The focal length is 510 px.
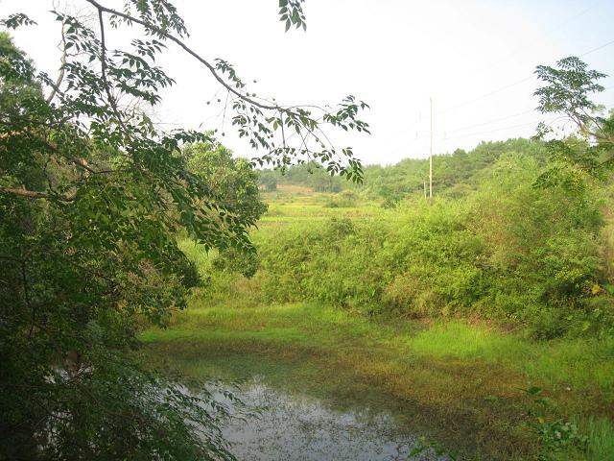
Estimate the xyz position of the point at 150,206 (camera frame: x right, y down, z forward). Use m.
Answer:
(-0.66, -0.10, 2.17)

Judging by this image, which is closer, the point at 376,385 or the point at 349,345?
the point at 376,385

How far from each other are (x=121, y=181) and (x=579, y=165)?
272 inches

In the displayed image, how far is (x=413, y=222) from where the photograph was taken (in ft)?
45.6

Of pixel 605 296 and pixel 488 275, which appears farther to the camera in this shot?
pixel 488 275

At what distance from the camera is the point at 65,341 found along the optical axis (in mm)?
2723

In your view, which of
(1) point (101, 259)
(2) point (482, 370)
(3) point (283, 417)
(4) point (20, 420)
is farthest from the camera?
(2) point (482, 370)

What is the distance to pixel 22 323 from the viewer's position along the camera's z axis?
2811 millimetres

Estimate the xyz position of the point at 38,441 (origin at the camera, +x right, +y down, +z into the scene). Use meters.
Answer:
(-1.50, 1.18, 2.88)

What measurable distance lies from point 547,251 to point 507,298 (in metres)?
1.35

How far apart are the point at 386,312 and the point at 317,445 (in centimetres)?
713

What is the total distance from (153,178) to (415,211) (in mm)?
12195

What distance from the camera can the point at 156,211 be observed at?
2559mm

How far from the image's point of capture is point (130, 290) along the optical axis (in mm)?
3621

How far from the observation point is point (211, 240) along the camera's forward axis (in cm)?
233

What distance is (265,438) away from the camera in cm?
676

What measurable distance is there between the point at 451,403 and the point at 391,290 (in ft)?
18.4

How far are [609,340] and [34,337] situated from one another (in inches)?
358

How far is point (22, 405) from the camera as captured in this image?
2.61 metres

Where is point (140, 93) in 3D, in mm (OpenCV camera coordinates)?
(-925, -759, 2855)

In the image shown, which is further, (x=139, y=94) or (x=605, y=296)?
(x=605, y=296)

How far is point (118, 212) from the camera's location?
8.07 feet

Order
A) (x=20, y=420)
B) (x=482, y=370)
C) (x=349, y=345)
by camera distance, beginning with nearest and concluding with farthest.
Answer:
(x=20, y=420) < (x=482, y=370) < (x=349, y=345)
